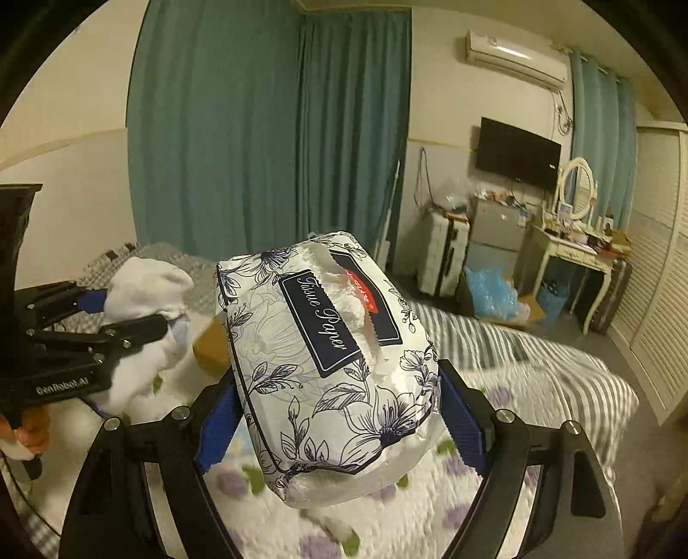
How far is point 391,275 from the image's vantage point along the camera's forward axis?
220.9cm

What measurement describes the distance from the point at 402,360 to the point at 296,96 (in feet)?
7.62

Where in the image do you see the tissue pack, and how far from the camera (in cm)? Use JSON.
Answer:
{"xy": [327, 348], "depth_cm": 9.4}

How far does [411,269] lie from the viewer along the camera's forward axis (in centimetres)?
219.0

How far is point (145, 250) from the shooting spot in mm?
747

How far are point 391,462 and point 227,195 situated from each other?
1574mm

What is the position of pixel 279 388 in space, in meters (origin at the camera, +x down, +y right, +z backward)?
(0.035, -0.023, -0.088)

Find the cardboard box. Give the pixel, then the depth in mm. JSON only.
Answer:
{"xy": [211, 344], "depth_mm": 315}

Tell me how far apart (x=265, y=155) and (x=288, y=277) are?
181.6 centimetres

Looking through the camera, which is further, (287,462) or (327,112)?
(327,112)

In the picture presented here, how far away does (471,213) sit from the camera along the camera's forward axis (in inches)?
61.33

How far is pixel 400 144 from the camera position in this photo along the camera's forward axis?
1842 millimetres

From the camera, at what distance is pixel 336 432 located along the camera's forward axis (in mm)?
77

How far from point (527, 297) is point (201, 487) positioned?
1964mm

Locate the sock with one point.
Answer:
(146,288)

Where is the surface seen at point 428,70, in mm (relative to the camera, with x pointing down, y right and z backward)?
(-1683, 660, -1449)

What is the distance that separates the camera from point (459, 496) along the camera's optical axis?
22.5 cm

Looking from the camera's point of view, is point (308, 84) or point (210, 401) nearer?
point (210, 401)

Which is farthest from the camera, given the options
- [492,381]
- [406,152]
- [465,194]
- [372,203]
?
[372,203]

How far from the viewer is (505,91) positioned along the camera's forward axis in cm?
131.5
